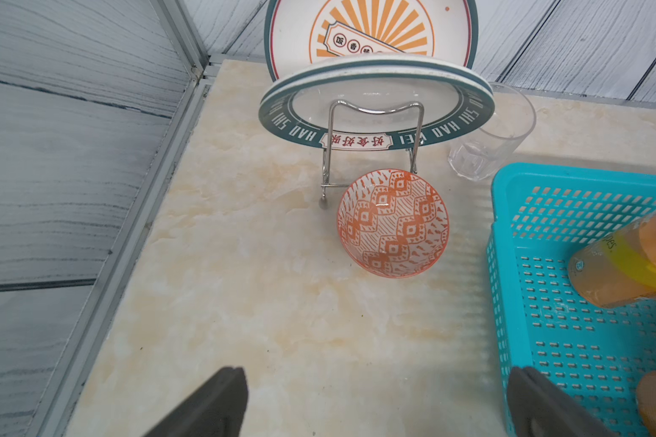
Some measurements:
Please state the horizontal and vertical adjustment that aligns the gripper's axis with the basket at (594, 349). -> 24.1 centimeters right and 17.1 centimeters down.
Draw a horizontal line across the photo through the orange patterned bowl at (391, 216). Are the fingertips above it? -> No.
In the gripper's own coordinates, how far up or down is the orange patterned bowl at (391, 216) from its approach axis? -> 6.9 centimeters down.
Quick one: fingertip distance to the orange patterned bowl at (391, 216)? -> 24.8 centimeters.
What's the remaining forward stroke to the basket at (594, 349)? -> 14.8 centimeters.
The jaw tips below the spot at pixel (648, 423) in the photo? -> No.
